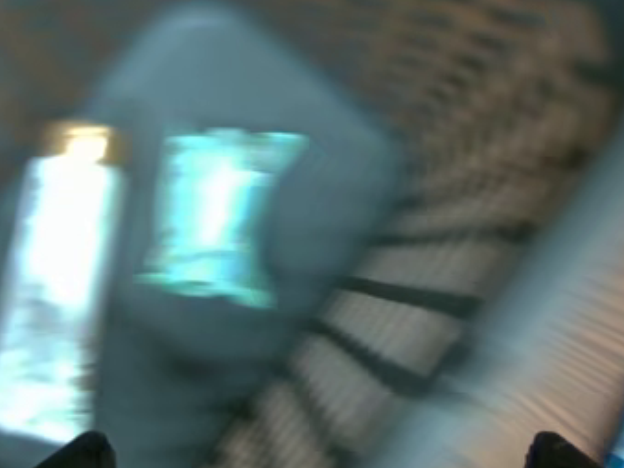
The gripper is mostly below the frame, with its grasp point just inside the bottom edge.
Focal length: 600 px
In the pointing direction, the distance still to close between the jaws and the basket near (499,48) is 21.6 centimetres.
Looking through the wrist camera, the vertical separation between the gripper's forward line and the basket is 3.7 centimetres up.
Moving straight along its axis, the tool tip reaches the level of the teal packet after 30.9 centimetres.
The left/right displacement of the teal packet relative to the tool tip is 5.7 centimetres left.
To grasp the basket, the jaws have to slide right.
